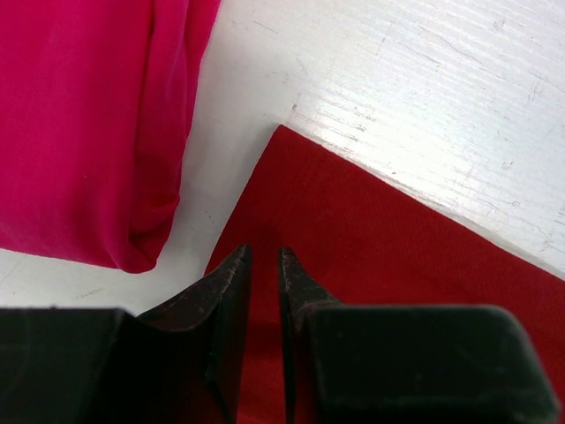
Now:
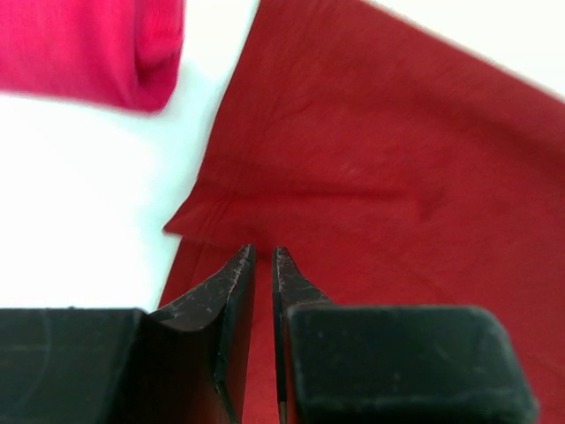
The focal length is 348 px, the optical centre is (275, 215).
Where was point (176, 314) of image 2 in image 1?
on the gripper
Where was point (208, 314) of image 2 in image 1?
on the gripper
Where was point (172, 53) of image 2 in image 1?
[167, 217]
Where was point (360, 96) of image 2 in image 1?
[352, 261]
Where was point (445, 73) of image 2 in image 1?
[437, 248]
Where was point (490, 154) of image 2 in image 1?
hidden
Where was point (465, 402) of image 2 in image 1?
on the gripper
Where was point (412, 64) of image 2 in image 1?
[406, 238]
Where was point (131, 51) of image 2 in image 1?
[125, 234]
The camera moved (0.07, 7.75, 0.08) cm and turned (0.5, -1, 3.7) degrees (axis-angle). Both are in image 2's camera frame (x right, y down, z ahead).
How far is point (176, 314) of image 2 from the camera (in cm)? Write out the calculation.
Match in image 1: it moves with the camera, so can't triangulate
Estimated depth ≈ 7.6 cm
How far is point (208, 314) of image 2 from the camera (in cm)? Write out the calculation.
Match in image 1: it moves with the camera, so can't triangulate
Estimated depth ≈ 7.6 cm
